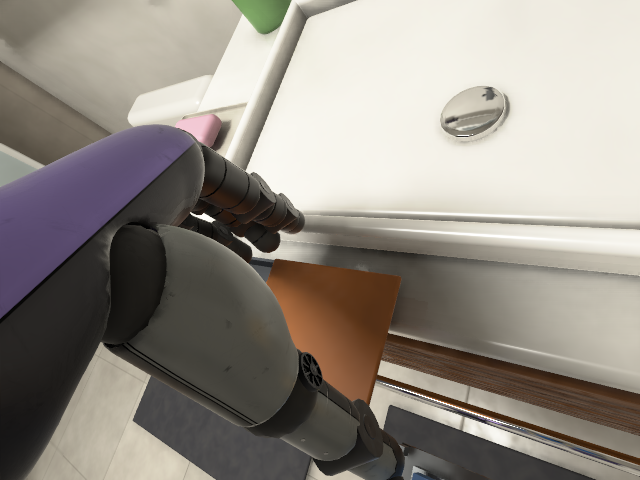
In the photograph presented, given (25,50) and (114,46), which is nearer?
(114,46)

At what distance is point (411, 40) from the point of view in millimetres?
436

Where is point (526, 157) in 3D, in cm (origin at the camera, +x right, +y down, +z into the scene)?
(16.3, -6.5, 30.8)

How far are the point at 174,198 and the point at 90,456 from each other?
2.089 m

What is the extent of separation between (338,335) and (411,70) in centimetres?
29.0

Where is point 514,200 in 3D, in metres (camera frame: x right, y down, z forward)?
(0.149, -0.030, 0.299)

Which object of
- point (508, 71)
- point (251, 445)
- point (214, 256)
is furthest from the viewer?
point (251, 445)

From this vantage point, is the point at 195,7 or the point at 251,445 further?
the point at 251,445

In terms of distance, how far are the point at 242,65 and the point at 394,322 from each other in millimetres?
552

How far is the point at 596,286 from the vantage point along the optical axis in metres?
0.269

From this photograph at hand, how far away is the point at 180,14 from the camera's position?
1.170m

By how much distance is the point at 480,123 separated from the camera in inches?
13.10

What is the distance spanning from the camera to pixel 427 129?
1.223 feet

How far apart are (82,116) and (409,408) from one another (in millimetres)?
2156

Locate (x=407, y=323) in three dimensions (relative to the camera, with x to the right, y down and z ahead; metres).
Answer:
(0.075, 0.071, 0.332)

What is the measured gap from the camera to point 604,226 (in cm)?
26.2

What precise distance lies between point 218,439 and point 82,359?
147.5 cm

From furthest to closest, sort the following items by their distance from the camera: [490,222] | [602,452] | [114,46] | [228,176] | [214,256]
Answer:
1. [114,46]
2. [602,452]
3. [490,222]
4. [228,176]
5. [214,256]

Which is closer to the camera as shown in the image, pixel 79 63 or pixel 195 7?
pixel 195 7

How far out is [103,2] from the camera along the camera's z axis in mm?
1224

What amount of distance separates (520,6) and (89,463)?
217.5 centimetres

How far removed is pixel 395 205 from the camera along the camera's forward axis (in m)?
0.357

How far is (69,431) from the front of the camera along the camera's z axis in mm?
1889
